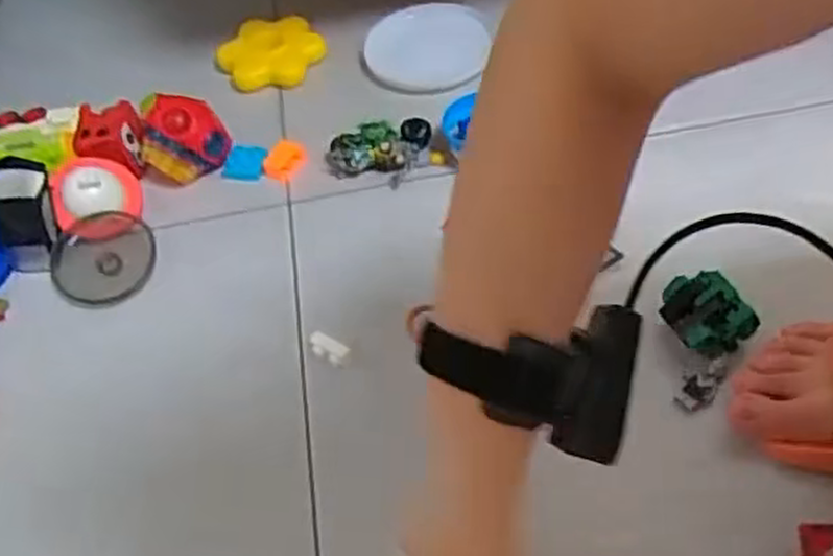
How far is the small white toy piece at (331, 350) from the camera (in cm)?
58.8
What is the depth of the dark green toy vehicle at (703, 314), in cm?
56.8
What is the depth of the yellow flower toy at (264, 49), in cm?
78.5
